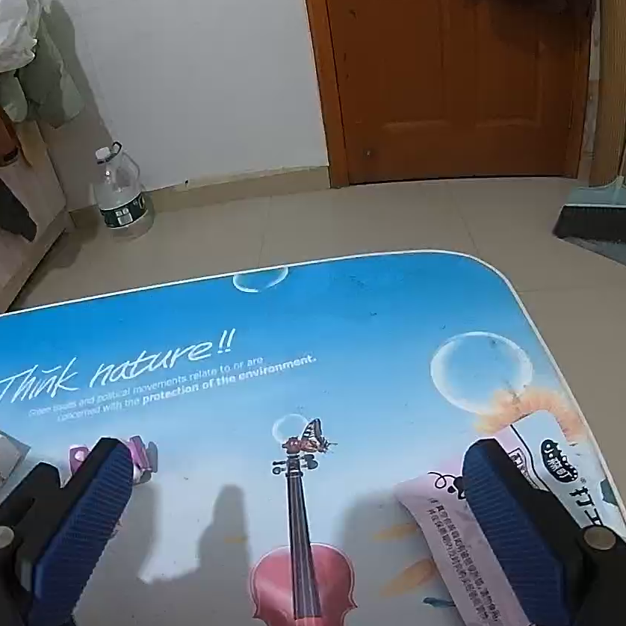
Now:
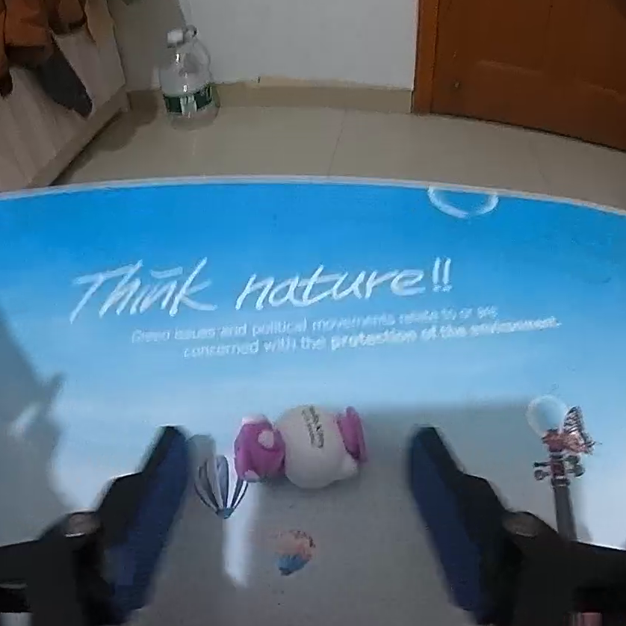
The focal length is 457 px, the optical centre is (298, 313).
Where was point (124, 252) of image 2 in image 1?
[28, 358]
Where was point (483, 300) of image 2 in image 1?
[255, 353]
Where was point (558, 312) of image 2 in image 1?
[318, 350]
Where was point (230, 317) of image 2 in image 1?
[85, 393]
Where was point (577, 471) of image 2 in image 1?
[310, 466]
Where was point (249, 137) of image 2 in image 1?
[184, 240]
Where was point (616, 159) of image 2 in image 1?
[536, 185]
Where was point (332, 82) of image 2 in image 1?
[254, 173]
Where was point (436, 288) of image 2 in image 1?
[220, 351]
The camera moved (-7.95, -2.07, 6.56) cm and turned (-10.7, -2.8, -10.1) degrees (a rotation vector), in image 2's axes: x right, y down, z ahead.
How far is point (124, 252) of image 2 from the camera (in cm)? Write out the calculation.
In image 1: (28, 358)
Lens distortion: too large to triangulate
Depth ≈ 19.3 cm
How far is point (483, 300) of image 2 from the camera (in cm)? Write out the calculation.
In image 1: (255, 353)
Lens distortion: too large to triangulate
Depth ≈ 16.3 cm
